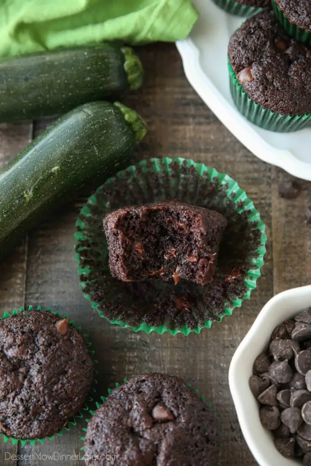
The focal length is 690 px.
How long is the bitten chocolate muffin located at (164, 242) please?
6.2 cm

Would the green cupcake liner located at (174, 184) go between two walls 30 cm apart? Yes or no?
yes

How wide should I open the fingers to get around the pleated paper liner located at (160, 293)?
11.5 cm

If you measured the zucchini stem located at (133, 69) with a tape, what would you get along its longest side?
2.7 cm

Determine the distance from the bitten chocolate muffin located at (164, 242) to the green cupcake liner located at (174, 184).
4.4 cm

